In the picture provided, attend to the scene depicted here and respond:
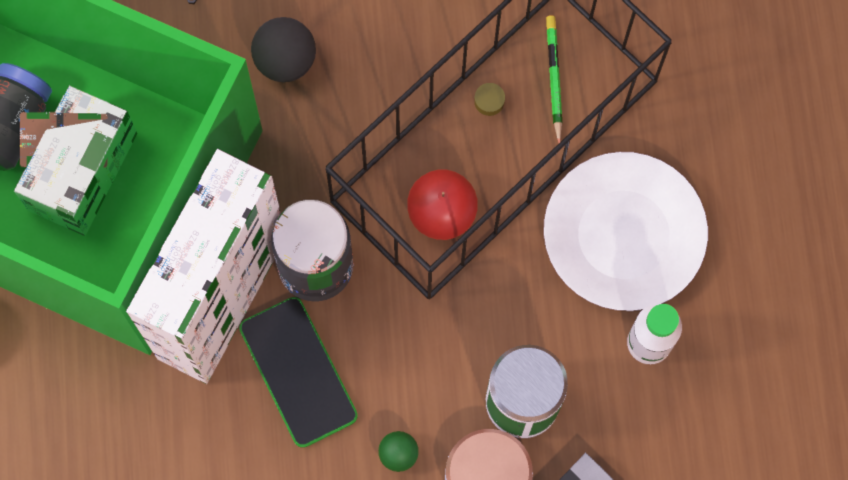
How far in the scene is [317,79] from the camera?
205.8cm

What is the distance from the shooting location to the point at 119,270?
6.569 feet

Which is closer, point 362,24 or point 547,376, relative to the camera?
point 547,376

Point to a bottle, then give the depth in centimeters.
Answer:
(654, 333), 188.6 centimeters

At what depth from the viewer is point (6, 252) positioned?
178.3cm

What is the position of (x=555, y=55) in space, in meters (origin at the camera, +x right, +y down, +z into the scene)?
(0.137, -0.192, 2.056)

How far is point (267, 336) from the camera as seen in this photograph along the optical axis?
198.1cm

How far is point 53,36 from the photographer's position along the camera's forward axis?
2.018m

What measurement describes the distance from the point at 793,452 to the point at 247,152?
62.7 cm

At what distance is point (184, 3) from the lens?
2077 mm

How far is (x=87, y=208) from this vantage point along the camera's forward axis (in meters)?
1.974

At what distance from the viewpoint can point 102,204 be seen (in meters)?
2.019

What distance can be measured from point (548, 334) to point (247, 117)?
372 mm

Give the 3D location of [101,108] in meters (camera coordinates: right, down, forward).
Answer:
(-0.321, -0.131, 1.965)

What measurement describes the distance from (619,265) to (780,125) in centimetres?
22.8

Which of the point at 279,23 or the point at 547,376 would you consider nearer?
the point at 547,376

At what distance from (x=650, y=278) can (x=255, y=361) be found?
1.335 feet

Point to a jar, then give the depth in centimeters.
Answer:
[312, 250], 188.2 centimeters
